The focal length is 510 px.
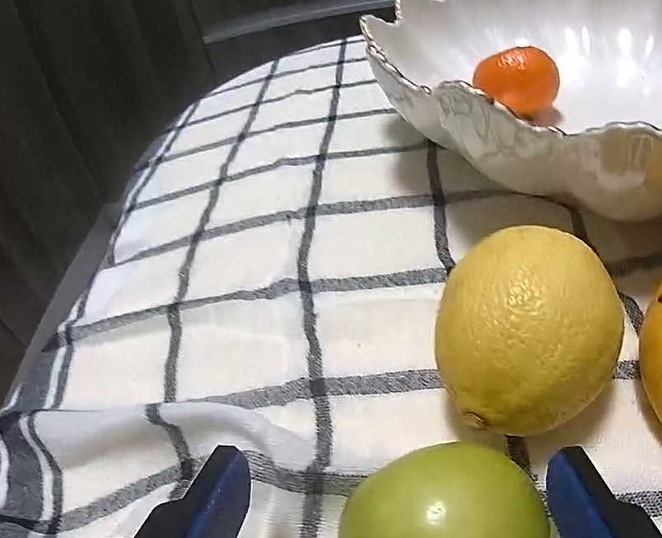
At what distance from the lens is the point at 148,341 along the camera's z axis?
0.683 ft

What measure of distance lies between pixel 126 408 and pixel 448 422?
0.360ft

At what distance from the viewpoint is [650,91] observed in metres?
0.277

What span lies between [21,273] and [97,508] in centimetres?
89.7

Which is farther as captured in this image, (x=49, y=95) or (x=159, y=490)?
(x=49, y=95)

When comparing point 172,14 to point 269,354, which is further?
point 172,14

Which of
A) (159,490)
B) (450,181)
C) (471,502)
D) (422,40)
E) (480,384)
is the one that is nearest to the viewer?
(471,502)

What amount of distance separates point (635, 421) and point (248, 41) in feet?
3.044

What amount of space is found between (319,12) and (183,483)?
87.0cm

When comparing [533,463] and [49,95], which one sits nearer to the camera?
[533,463]

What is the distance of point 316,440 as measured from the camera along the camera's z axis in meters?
0.157

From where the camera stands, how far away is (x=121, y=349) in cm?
20.9

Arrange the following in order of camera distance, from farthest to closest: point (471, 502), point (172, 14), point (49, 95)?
1. point (49, 95)
2. point (172, 14)
3. point (471, 502)

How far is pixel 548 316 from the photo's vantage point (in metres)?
0.117

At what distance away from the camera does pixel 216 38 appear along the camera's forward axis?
0.883m

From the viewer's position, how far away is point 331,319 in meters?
0.195

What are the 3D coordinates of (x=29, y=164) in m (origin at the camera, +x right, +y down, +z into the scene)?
(-0.625, -0.226, 0.903)

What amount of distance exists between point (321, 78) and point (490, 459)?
351mm

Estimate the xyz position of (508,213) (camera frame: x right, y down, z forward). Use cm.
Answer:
(8.0, -2.6, 22.1)

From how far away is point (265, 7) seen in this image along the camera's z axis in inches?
33.06

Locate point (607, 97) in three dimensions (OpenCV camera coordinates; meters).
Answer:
(0.171, -0.115, 0.278)

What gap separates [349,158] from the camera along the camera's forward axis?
0.282m

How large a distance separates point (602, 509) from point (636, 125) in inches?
4.42
